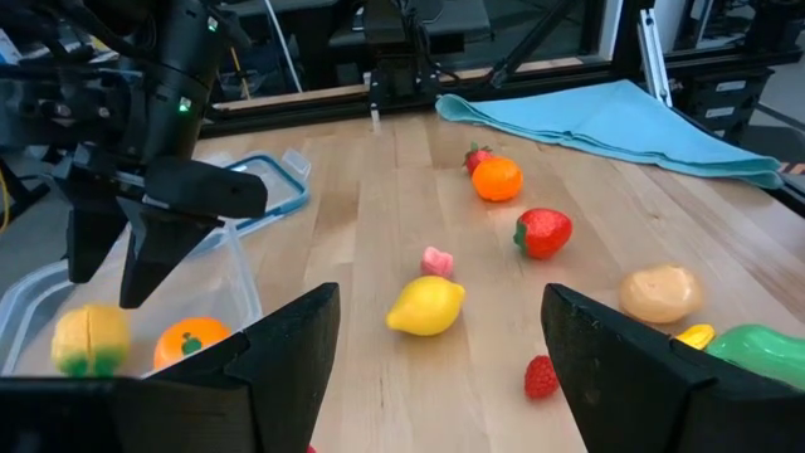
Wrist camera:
- Treating the image as a 2D array with row 0 at the bottom, is the orange toy fruit at pixel x=496, y=175 in a lower-numbered row than the red strawberry at pixel x=541, y=376?
- no
- Gripper's trailing side when heading for the red strawberry at pixel x=541, y=376, camera view: right or left?
- left
- Viewing the camera frame through a mirror by mistake, on which side of the gripper would the red strawberry at pixel x=541, y=376 seem to be, left or right?
- left
- To make 'the red strawberry at pixel x=541, y=376 is ___ the camera than the orange toy fruit at pixel x=496, y=175' false, which would you put in the blank, farther from or closer to?
- farther from
